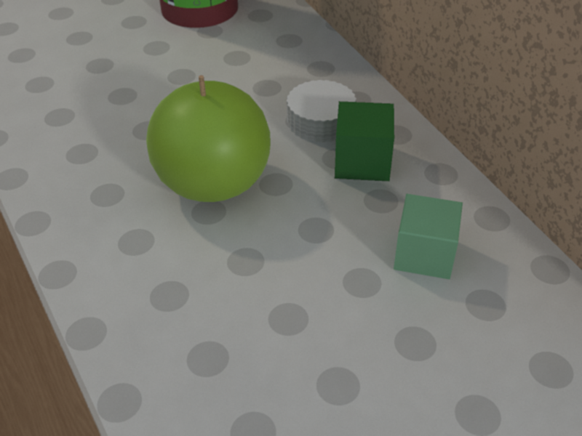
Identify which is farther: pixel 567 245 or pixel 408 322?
pixel 567 245

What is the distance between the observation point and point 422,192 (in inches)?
14.53

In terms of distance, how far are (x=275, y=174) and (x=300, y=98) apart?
5.2 cm

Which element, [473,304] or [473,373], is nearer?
[473,373]

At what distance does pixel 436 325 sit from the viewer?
309 mm

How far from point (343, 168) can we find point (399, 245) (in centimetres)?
6.9

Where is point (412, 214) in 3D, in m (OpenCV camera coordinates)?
(0.055, -0.001, 0.321)

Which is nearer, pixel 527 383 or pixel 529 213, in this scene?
pixel 527 383

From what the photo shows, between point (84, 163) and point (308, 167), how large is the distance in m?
0.123

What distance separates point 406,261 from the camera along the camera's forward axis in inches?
12.81

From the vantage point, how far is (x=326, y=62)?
0.457 meters

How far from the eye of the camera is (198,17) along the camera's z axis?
1.586 ft

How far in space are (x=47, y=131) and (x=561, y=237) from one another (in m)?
0.284

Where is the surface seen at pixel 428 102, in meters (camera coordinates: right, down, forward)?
(0.079, -0.066, 0.405)

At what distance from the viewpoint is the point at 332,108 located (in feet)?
1.300

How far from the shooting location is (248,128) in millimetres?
334

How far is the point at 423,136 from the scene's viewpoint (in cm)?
40.1
